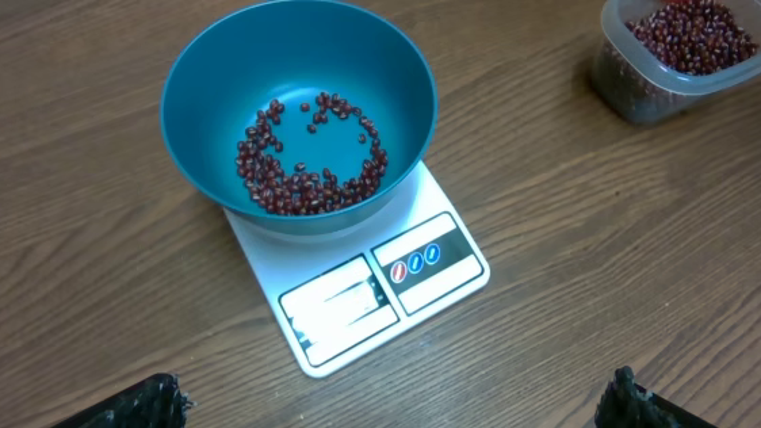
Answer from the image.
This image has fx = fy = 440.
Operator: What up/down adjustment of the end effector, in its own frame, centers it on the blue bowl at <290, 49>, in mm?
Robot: up: 59 mm
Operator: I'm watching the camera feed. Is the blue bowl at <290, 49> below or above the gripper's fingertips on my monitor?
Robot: above
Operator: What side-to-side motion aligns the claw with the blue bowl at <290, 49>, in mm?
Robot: left: 80 mm
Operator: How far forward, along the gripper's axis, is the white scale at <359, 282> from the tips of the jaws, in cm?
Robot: 19.7 cm
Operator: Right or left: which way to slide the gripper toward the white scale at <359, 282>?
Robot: left
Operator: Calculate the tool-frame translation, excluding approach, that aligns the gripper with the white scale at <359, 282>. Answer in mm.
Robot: left: 27 mm, down: 89 mm
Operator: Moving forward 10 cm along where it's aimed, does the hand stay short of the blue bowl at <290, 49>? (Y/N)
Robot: Y
